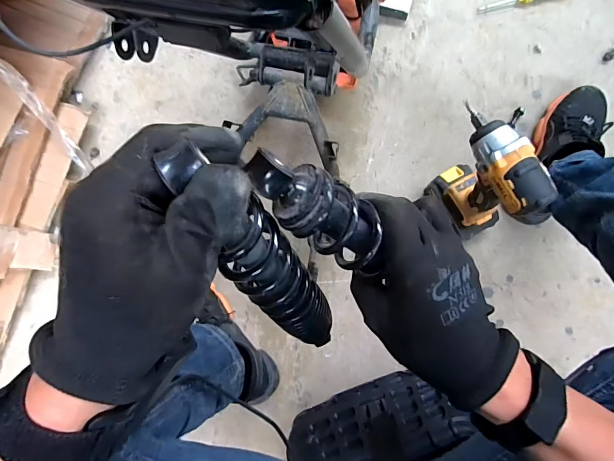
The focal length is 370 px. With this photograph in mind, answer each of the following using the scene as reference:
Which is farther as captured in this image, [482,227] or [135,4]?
[482,227]

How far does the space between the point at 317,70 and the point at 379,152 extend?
22.3 cm

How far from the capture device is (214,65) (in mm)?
755

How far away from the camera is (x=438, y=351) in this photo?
23.3 centimetres

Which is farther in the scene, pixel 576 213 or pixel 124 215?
pixel 576 213

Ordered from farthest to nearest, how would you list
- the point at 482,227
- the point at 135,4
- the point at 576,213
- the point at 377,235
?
the point at 482,227 > the point at 576,213 > the point at 135,4 > the point at 377,235

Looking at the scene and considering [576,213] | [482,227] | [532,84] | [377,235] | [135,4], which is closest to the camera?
[377,235]

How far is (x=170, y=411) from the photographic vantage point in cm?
41.0

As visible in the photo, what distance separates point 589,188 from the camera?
0.512 metres

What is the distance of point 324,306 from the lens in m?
0.359

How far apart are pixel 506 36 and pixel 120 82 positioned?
0.810m

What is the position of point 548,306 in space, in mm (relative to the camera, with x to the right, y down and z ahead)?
(444, 138, 674)

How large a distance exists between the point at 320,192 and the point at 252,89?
0.609m

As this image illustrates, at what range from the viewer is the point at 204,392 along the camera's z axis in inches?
19.19

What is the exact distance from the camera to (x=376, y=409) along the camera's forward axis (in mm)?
570

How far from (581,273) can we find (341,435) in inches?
20.54

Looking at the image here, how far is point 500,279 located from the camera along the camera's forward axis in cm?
68.2

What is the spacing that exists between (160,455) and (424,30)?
82.5 centimetres

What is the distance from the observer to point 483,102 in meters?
0.722

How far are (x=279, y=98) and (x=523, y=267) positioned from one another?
0.540 m

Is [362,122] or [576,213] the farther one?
[362,122]

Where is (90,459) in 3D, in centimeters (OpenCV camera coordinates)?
(-10.6, 11.1, 18.6)

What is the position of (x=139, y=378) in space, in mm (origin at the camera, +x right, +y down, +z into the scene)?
(-81, 71, 183)
